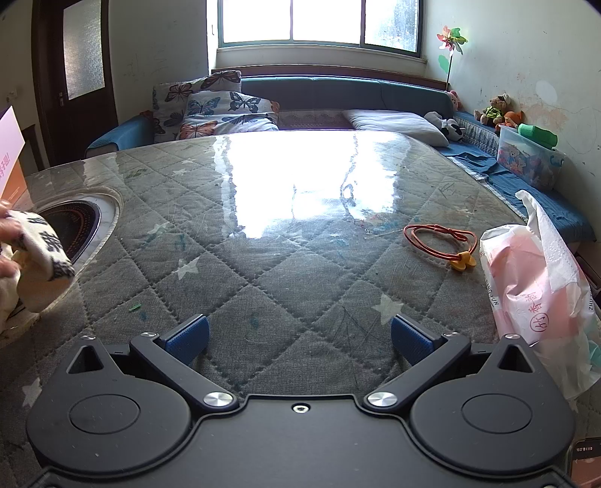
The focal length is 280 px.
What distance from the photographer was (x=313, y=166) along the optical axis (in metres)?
0.36

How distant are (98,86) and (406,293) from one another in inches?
112.84

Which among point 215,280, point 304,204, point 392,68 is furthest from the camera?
point 392,68

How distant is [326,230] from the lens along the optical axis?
0.24 metres

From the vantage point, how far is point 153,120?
1.59m

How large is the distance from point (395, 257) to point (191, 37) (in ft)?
7.29

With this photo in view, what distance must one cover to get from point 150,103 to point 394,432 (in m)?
2.39

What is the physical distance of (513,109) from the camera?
1374 mm

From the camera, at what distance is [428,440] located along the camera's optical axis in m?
0.04

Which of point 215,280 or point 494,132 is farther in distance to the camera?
point 494,132

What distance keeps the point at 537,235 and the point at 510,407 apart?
169 millimetres

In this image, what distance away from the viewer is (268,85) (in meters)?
1.69

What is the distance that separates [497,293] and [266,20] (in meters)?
2.93

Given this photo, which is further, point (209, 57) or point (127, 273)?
point (209, 57)

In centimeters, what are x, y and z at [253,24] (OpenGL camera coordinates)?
(-43.3, 213.9, -203.0)

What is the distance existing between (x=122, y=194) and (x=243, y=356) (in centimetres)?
29.5

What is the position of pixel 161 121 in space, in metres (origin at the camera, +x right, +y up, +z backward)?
(-0.912, 0.848, -1.581)

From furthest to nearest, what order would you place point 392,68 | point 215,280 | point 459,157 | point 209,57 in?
point 392,68 > point 209,57 > point 459,157 > point 215,280

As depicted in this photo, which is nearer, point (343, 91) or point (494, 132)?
point (494, 132)

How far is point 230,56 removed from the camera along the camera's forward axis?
2075 mm

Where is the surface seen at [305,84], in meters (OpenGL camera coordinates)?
(0.049, 1.143, -1.719)

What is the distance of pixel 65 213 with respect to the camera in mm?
291

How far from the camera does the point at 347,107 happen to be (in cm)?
183.8
